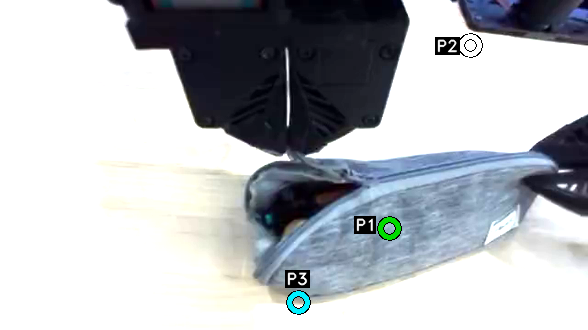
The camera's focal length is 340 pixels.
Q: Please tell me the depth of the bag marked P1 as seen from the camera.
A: 0.219 m from the camera.
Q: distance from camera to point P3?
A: Estimated at 0.247 m.
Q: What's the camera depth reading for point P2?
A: That's 0.431 m.
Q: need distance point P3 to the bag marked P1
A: About 0.087 m apart.
